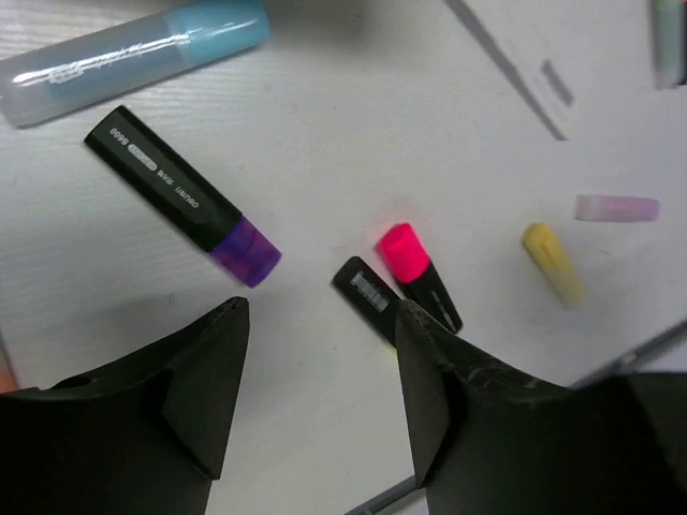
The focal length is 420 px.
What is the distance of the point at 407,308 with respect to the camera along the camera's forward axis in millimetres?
133

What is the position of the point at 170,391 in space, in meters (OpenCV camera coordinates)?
(-0.032, 0.025, 0.081)

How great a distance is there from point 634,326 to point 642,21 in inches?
13.00

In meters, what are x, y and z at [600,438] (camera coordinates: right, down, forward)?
(0.025, 0.017, 0.040)

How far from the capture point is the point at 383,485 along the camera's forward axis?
0.337 meters

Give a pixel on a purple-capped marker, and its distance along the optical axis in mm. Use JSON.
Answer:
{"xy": [183, 196], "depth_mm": 197}

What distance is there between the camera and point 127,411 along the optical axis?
6.5 centimetres

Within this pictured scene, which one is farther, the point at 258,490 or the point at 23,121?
the point at 258,490

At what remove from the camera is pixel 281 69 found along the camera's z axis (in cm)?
22.1

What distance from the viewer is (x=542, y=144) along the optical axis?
1.117 feet

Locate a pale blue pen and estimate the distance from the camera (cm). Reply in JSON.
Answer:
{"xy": [129, 59], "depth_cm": 17.3}

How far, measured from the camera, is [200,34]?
0.183 metres

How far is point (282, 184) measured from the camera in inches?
9.29

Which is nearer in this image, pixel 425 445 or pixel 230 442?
pixel 425 445

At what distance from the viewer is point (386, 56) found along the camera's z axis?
25.1 cm

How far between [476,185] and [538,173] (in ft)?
0.238

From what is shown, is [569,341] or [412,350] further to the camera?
[569,341]

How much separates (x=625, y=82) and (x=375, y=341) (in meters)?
0.333

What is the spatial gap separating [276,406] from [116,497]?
207 millimetres
